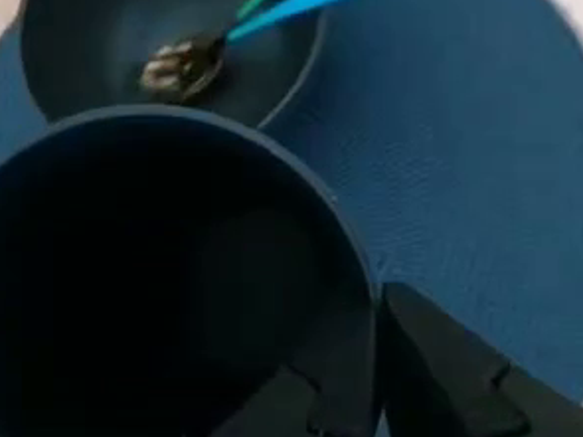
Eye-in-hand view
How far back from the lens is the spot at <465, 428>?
Roughly 61 mm.
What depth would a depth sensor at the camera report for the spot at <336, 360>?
Roughly 75 mm.
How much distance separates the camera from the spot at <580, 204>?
Roughly 311 mm.
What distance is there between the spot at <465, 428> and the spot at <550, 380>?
Roughly 266 mm.
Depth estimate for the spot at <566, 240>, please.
Roughly 309 mm.
